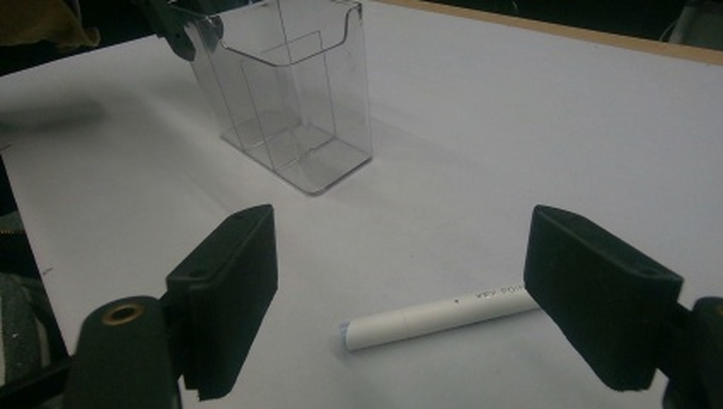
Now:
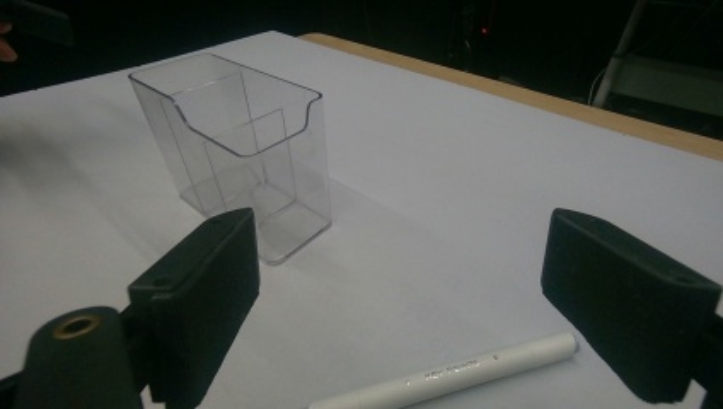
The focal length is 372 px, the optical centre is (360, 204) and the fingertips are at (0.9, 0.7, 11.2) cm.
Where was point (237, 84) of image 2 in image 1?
[273, 9]
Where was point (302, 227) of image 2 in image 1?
[342, 161]
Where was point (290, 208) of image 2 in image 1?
[330, 144]
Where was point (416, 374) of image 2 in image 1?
[465, 294]
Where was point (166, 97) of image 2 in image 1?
[205, 17]
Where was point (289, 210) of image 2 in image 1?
[328, 146]
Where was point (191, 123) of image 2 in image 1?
[227, 42]
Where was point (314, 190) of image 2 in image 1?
[354, 127]
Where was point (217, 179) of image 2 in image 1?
[259, 119]
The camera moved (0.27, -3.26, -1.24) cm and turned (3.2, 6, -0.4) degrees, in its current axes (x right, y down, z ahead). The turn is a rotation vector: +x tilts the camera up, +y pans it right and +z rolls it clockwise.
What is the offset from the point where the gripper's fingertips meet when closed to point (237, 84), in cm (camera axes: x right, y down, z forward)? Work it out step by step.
Match in image 1: (273, 9)
Lens distortion: small
Corrected for the turn = (273, 9) rotated by (-3.2, -6, 0.4) degrees = (235, 29)
Shift in y = 29 - 84 = -55 px
Pixels from centre = 29 - 204 = -175 px
Depth = (focal length × move down - pixels from centre × move ahead) / shift = (372 × (-3.26) - (-175) × (-1.24)) / (-55) = (-1212.72 - 217) / (-55) = -1429.72 / (-55) = 26.0 cm
Right of the camera = (x - centre x) × depth / focal length = (237 - 360) × 26.0 / 372 = -8.6 cm
Down from the camera = (y - centre y) × depth / focal length = (84 - 204) × 26.0 / 372 = -8.4 cm
Offset = (right, down, depth) - fingertips = (-8.6, -8.4, 26.0) - (0.9, 0.7, 11.2) = (-9.5, -9.1, 14.8) cm
Between the fingers? no
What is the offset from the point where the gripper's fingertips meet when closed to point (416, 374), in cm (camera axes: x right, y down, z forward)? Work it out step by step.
Match in image 1: (465, 294)
Lens distortion: small
Corrected for the turn = (465, 294) rotated by (-3.2, -6, 0.4) degrees = (425, 315)
Shift in y = 315 - 374 = -59 px
Pixels from centre = 315 - 204 = 111 px
Depth = (focal length × move down - pixels from centre × move ahead) / shift = (372 × (-3.26) - 111 × (-1.24)) / (-59) = (-1212.72 - (-137.64)) / (-59) = -1075.08 / (-59) = 18.2 cm
Right of the camera = (x - centre x) × depth / focal length = (416 - 360) × 18.2 / 372 = 2.7 cm
Down from the camera = (y - centre y) × depth / focal length = (374 - 204) × 18.2 / 372 = 8.3 cm
Offset = (right, down, depth) - fingertips = (2.7, 8.3, 18.2) - (0.9, 0.7, 11.2) = (1.8, 7.6, 7.0) cm
Between the fingers? no
